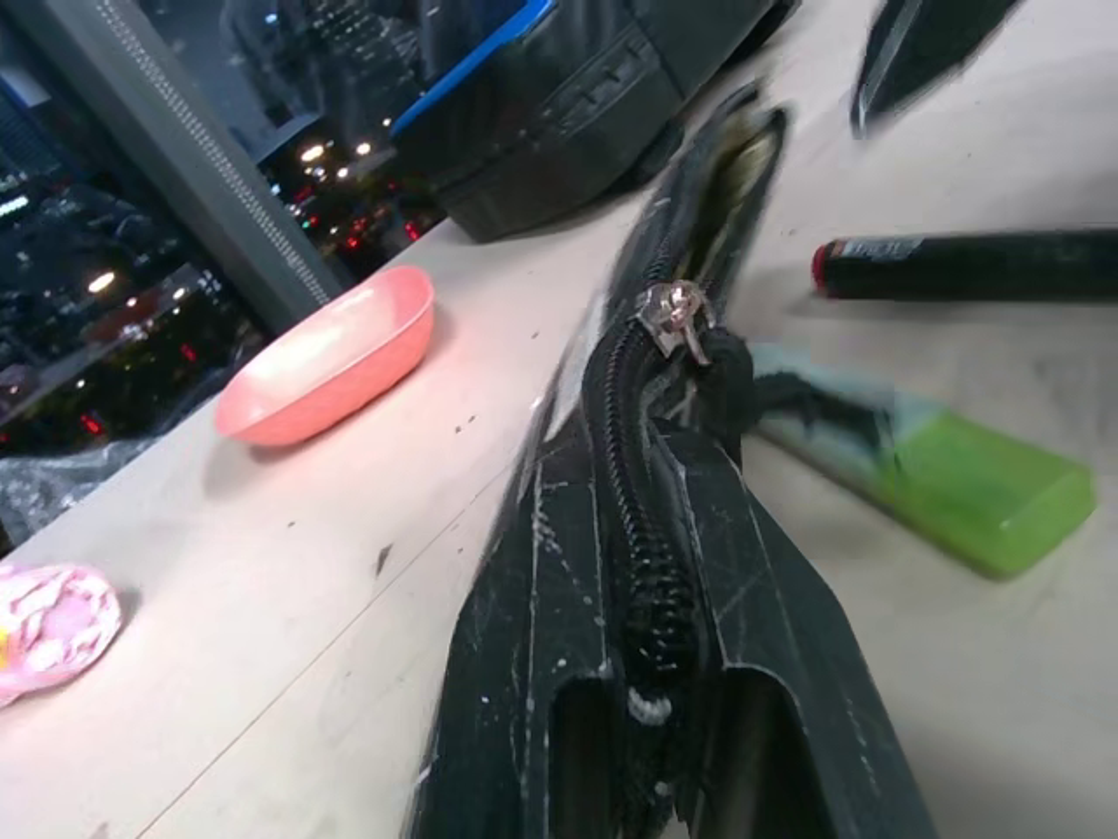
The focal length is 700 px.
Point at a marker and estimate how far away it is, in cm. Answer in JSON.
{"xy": [1066, 266], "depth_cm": 18.0}
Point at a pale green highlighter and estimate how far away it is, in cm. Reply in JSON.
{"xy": [996, 499], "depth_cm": 13.5}
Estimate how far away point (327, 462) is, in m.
0.362
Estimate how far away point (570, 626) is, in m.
0.060
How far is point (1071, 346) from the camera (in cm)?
16.8
